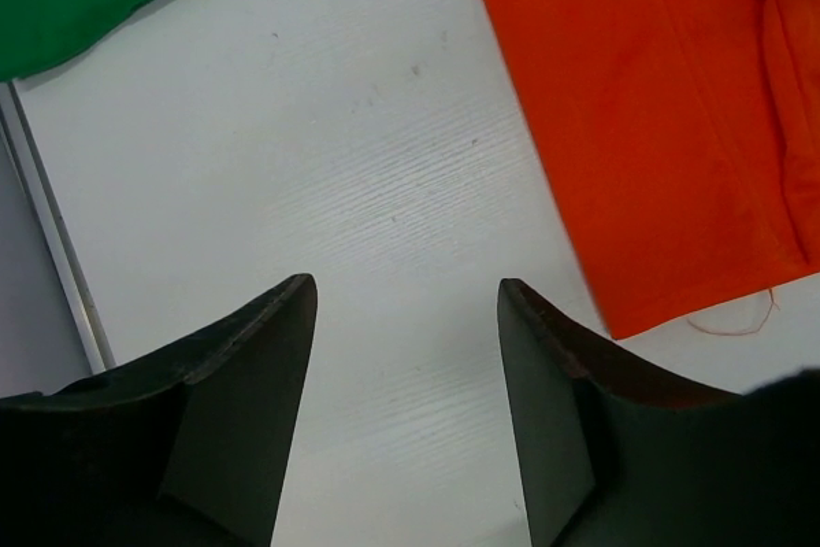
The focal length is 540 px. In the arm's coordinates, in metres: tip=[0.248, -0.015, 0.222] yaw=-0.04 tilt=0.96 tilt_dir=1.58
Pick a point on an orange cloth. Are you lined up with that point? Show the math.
Orange cloth: at (682, 29)
Where the gripper would land if lowered straight down: (441, 276)
Gap right in the picture: about 0.157 m
Gap up in the picture: about 0.159 m
Picture right, in the arm's axes = (cos(yaw), sin(yaw)) = (cos(-0.04), sin(-0.04)) = (0.999, -0.040)
Picture up, in the arm's axes = (-sin(yaw), cos(yaw)) = (0.040, 0.999)
Move = gap right * picture right + gap up * picture up = 0.157 * (0.999, -0.040) + 0.159 * (0.040, 0.999) = (0.163, 0.153) m
Goal = tip + move = (0.248, -0.015) + (0.163, 0.153) = (0.411, 0.138) m
Length of the move = sqrt(0.163^2 + 0.153^2) = 0.224 m
Lined up (within 0.02 m)? 0.224 >= 0.02, so no
